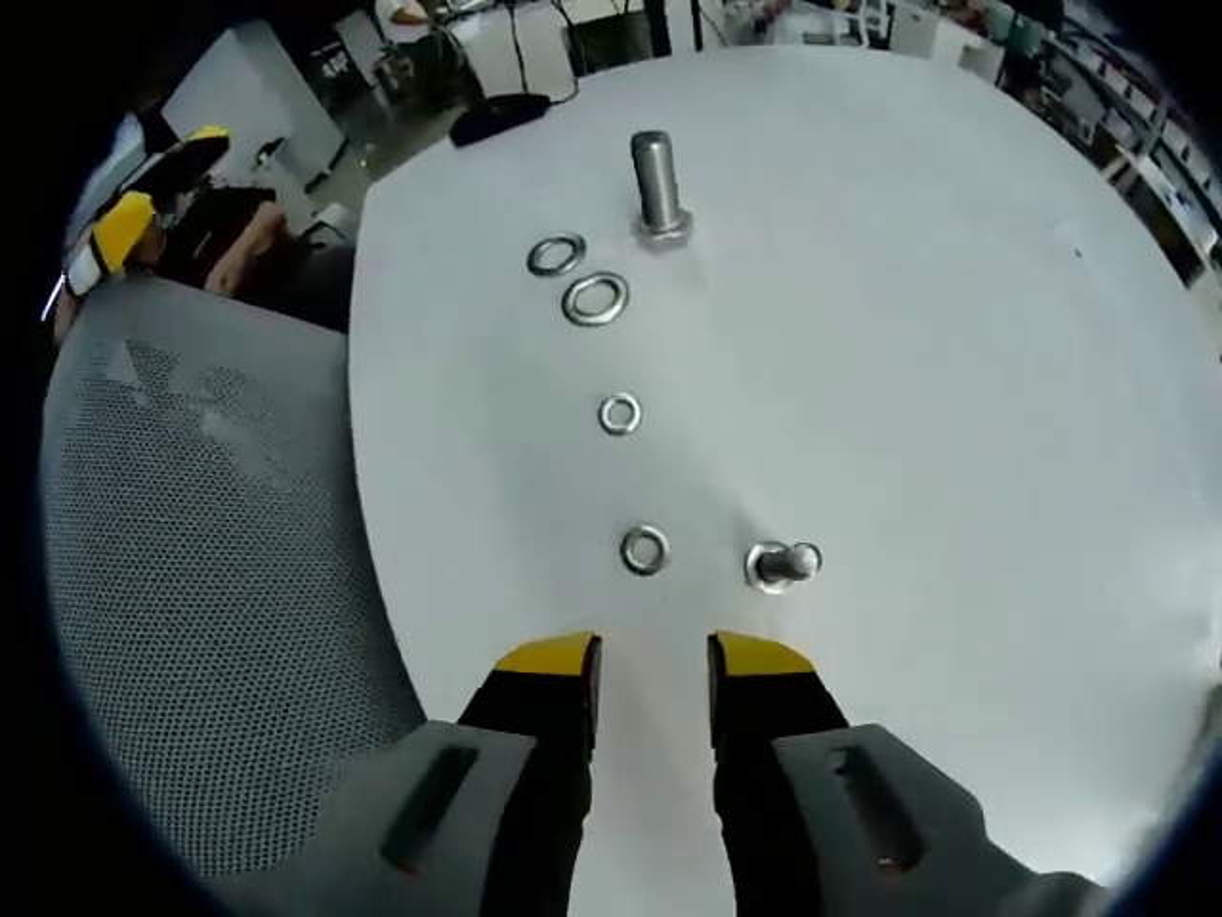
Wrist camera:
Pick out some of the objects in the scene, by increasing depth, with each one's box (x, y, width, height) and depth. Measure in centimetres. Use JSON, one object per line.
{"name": "silver metal washer", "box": [621, 525, 49, 52], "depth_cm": 15.8}
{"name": "silver metal bolt", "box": [630, 130, 63, 118], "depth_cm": 18.8}
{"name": "silver metal washer", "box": [561, 271, 67, 56], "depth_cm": 19.7}

